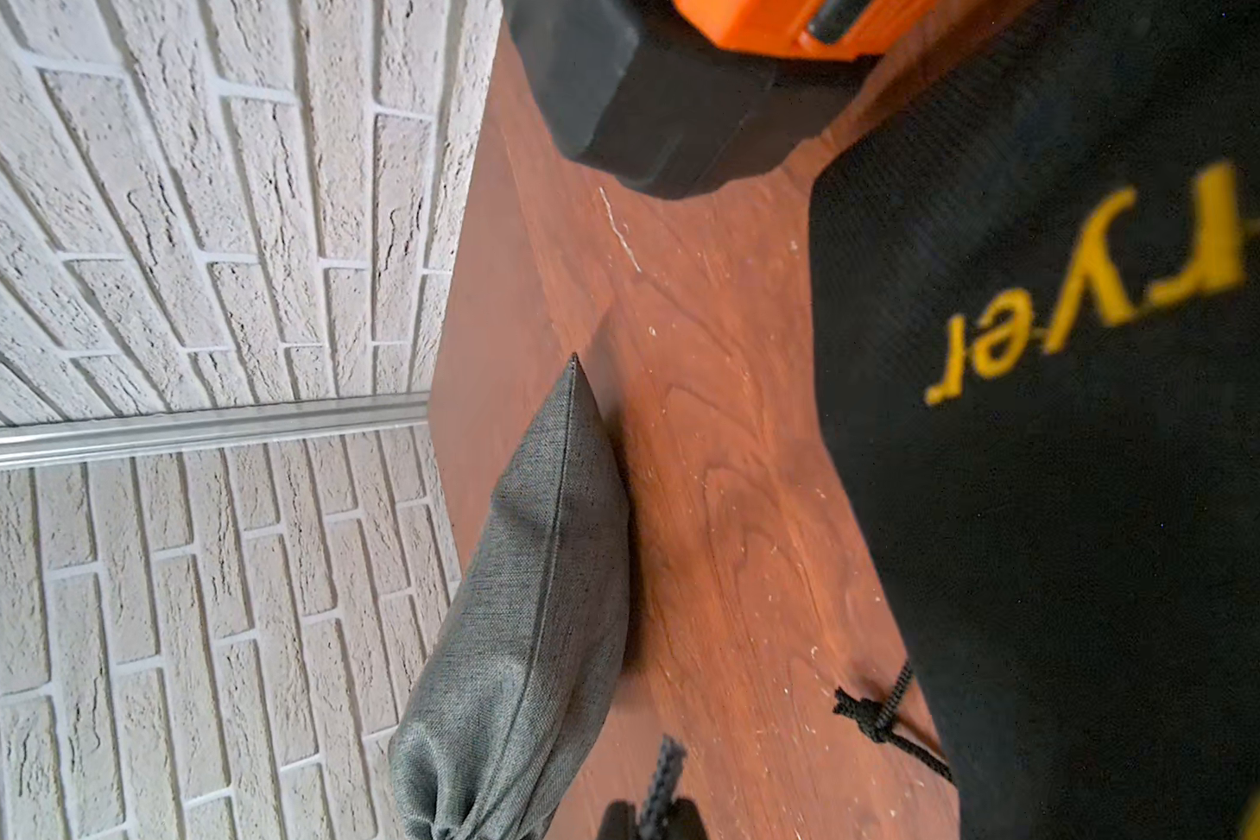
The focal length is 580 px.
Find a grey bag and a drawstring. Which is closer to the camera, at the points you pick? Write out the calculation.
Grey bag: pixel (507, 706), depth ≈ 24.4 cm
Drawstring: pixel (876, 714), depth ≈ 16.9 cm
Comparison: 16.9 < 24.4
Closer: drawstring
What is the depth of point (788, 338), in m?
0.18
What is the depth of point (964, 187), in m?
0.09
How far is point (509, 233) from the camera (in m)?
0.38
